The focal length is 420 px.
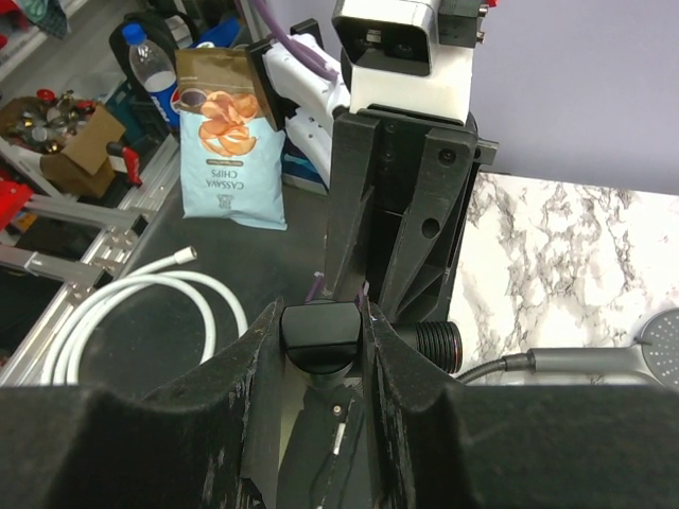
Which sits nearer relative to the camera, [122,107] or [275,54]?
[275,54]

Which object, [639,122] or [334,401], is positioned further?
[639,122]

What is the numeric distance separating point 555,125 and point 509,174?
0.113m

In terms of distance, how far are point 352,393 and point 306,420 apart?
0.222ft

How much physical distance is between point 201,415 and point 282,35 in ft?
1.574

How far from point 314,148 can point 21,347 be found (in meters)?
0.545

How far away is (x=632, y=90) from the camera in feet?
1.811

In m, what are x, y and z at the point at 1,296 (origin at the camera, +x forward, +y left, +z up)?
(0.767, 0.635, -0.074)

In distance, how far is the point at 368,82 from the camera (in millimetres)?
207

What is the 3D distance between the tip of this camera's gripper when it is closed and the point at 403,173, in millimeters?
96

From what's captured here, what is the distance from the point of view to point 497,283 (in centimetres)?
59.2

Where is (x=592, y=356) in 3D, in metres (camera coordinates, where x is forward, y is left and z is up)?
(0.493, -0.299, -0.120)

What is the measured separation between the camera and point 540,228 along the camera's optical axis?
2.064 ft

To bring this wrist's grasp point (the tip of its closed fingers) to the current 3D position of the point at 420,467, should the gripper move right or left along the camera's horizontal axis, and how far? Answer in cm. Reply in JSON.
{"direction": "right", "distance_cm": 1.6}

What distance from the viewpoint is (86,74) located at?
2.167 meters

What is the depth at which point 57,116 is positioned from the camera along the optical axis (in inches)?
68.50

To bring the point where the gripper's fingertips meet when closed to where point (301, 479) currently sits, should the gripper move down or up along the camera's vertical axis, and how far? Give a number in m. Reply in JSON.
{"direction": "down", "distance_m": 0.245}

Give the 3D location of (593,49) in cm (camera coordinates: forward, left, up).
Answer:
(52.3, -31.9, 26.4)

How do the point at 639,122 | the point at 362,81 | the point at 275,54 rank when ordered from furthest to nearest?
1. the point at 639,122
2. the point at 275,54
3. the point at 362,81

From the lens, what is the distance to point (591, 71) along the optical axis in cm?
54.7

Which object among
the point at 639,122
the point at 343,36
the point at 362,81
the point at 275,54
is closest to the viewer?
the point at 343,36

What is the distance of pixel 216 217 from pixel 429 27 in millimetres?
623

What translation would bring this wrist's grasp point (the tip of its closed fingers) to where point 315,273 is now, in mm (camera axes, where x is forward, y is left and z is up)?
(492, 35, -5)

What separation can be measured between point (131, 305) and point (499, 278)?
563 millimetres

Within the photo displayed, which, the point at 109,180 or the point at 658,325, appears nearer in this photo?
the point at 658,325

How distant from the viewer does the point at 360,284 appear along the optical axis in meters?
0.241

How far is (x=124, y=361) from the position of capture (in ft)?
1.980
